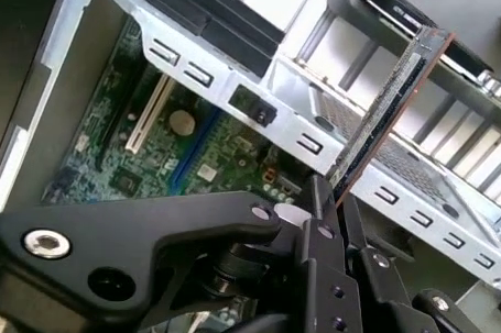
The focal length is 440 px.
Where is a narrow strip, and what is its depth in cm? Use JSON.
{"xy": [392, 101], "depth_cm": 13.8}
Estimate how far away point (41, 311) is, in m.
0.06
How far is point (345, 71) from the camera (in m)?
0.34
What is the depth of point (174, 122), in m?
0.34
